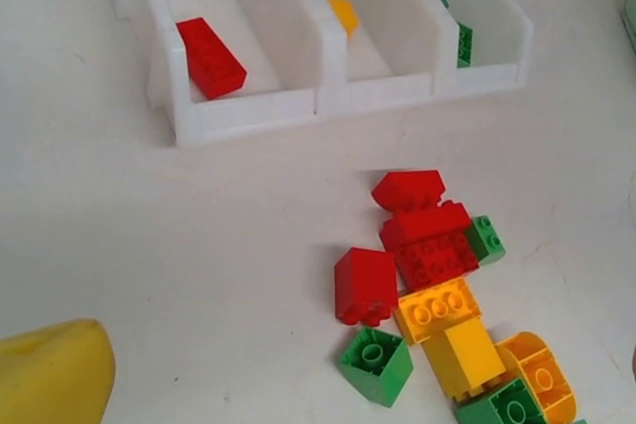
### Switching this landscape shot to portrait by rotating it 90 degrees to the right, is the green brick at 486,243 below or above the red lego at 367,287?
Below

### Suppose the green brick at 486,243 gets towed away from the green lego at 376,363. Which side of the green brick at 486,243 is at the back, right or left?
Left

